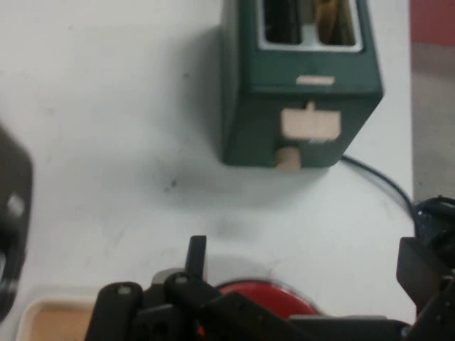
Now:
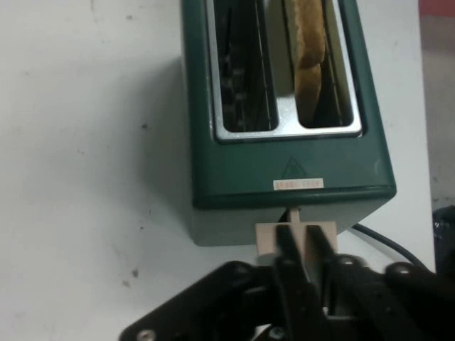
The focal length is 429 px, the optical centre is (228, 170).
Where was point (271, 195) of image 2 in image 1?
[296, 87]
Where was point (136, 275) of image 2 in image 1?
[174, 185]
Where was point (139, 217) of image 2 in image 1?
[178, 141]
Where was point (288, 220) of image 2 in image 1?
[307, 108]
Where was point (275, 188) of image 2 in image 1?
[299, 82]
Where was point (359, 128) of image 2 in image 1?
[360, 48]
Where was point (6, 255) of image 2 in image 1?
[71, 161]
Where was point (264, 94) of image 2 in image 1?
[291, 29]
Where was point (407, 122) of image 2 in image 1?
[396, 88]
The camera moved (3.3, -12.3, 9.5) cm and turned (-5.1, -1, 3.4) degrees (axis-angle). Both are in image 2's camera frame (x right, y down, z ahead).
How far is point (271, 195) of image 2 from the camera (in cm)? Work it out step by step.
In image 1: (296, 87)
Lens distortion: small
With the camera's turn undone = (296, 87) rotated by (5.1, 1, -3.4) degrees = (299, 42)
Parallax in y = 42 - 195 = -153 px
Pixels from centre = 42 - 170 = -128 px
Depth = (focal length * move down - pixels from centre * move ahead) / parallax = (429 * (-12.3) - (-128) * 9.5) / (-153) = (-5276.7 - (-1216)) / (-153) = -4060.7 / (-153) = 26.5 cm
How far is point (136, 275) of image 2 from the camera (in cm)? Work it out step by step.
In image 1: (174, 185)
Lens distortion: small
With the camera's turn undone = (174, 185) rotated by (5.1, 1, -3.4) degrees = (181, 150)
Parallax in y = 150 - 275 = -125 px
Pixels from centre = 150 - 170 = -20 px
Depth = (focal length * move down - pixels from centre * move ahead) / parallax = (429 * (-12.3) - (-20) * 9.5) / (-125) = (-5276.7 - (-190)) / (-125) = -5086.7 / (-125) = 40.7 cm
